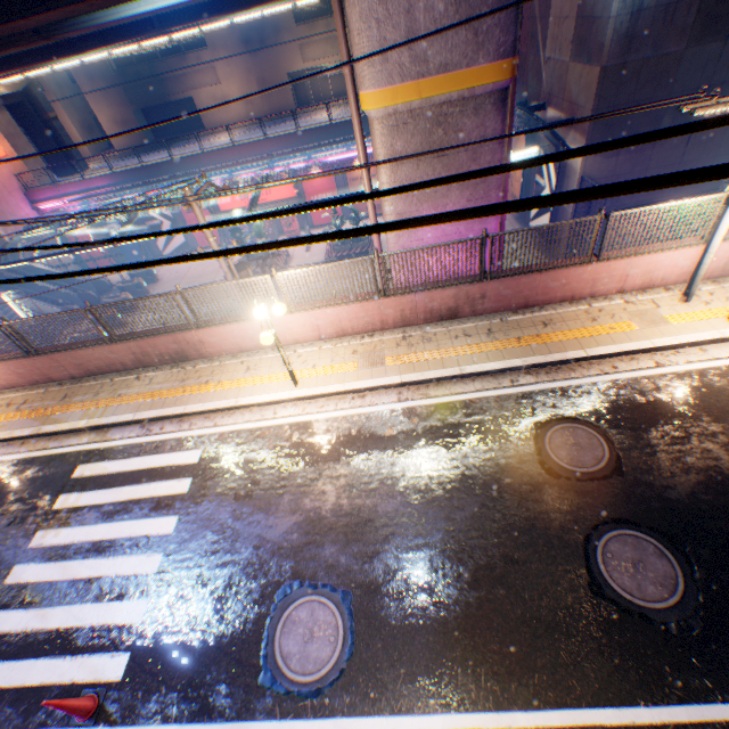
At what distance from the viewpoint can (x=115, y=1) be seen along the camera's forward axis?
10320 mm

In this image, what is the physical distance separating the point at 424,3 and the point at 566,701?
11.1 m

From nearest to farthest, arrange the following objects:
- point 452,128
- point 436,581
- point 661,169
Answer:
point 436,581
point 452,128
point 661,169

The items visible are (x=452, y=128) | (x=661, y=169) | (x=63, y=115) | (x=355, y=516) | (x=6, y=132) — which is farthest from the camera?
(x=63, y=115)

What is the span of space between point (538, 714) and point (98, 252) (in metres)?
40.6

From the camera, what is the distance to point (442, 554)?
19.4ft

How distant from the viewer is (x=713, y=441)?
6.43 meters

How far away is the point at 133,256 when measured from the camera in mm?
32750

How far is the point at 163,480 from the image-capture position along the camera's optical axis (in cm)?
801

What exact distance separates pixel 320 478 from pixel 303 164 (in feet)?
90.0

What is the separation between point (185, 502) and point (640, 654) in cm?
781

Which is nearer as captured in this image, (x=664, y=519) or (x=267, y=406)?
(x=664, y=519)

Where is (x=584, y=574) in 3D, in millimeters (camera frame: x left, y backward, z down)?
(-3250, -5375, 3099)

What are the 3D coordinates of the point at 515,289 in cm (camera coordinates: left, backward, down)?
(-379, -915, -187)

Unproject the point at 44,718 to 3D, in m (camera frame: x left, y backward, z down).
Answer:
(4.66, -5.32, 5.16)

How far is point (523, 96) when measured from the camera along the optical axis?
2258 cm

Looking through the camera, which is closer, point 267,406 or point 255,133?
point 267,406

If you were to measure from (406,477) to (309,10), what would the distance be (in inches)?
1958

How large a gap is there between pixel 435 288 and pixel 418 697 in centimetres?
764

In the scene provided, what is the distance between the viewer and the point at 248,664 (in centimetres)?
534

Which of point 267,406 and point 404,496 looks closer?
point 404,496

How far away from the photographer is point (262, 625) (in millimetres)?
5660

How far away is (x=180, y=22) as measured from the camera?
71.9 ft
